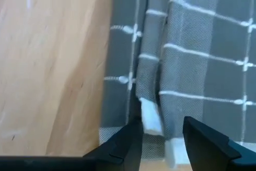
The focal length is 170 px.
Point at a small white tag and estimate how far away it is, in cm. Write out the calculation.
Location: (151, 116)
Opposite edges: (147, 99), (153, 135)
Size in pixels = √((153 - 147)² + (135 - 99)²) = 36 px
Physical size ≈ 2.4 cm
Depth = focal length × physical size / size in pixels = 170 × 2.4 / 36 = 11.3 cm
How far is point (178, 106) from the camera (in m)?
0.116
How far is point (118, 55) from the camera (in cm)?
11.0
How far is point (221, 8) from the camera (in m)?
0.125
